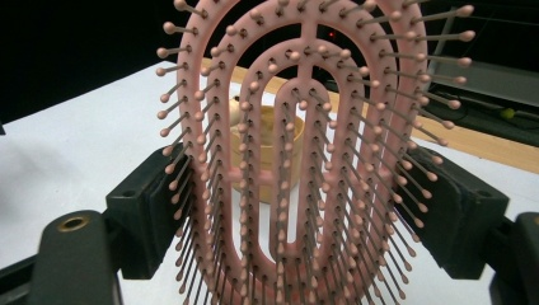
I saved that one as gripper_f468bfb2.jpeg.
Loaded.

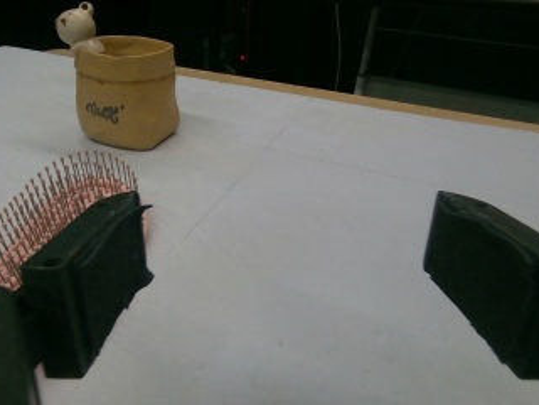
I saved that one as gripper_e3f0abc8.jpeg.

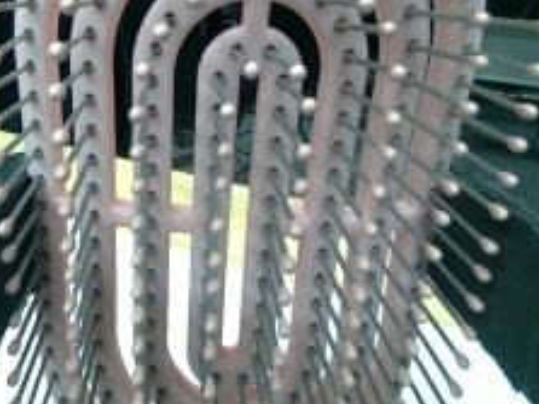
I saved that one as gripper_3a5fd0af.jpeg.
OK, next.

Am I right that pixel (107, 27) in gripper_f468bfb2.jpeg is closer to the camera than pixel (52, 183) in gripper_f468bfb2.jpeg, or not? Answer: no
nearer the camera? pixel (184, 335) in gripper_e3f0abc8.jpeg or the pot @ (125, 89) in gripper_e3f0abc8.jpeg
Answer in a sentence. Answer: Looking at pixel (184, 335) in gripper_e3f0abc8.jpeg and the pot @ (125, 89) in gripper_e3f0abc8.jpeg, what sits nearer the lens is pixel (184, 335) in gripper_e3f0abc8.jpeg.
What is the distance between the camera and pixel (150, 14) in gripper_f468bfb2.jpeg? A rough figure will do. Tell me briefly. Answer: The camera is separated from pixel (150, 14) in gripper_f468bfb2.jpeg by 127cm.
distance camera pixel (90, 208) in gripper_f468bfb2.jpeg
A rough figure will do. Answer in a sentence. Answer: Seen from the camera, pixel (90, 208) in gripper_f468bfb2.jpeg lies at a depth of 29cm.
